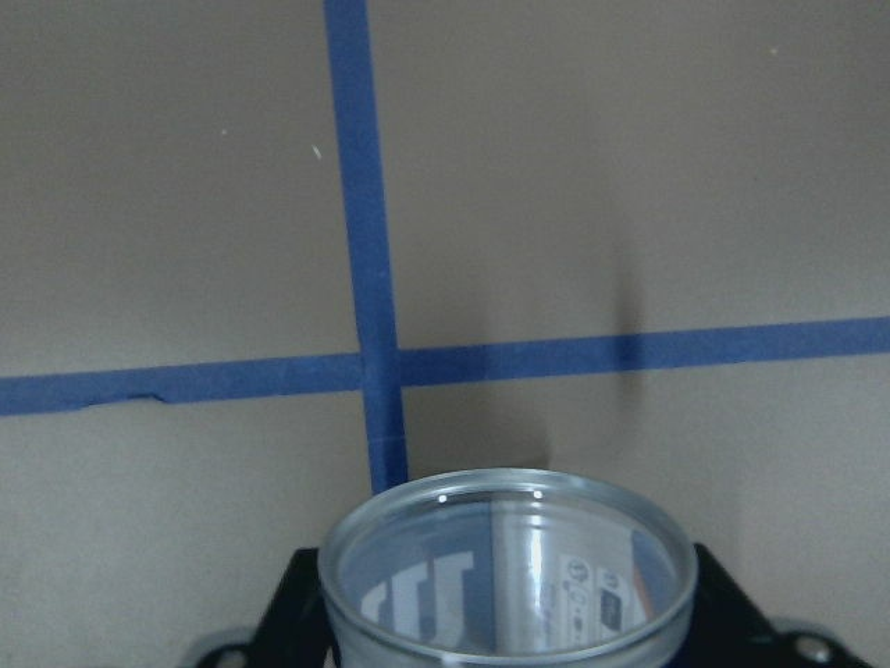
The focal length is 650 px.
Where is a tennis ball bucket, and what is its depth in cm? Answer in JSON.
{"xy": [487, 567], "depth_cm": 16.0}
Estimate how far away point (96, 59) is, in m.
0.16
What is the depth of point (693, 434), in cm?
18.1
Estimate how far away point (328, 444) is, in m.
0.18
